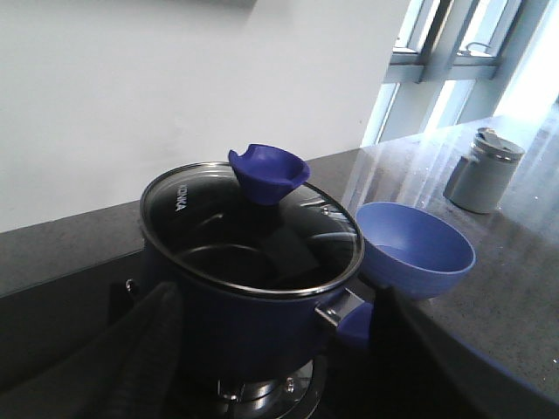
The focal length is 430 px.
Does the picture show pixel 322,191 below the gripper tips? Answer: No.
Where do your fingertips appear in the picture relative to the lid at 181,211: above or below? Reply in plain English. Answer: The fingertips appear below the lid at 181,211 in the picture.
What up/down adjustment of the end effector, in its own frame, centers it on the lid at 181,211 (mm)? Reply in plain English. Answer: Move 48 millimetres down.
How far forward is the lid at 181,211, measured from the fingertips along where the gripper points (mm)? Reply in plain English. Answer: Around 184 millimetres forward.
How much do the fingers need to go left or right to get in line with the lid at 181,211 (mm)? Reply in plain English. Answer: It comes to 67 millimetres left.
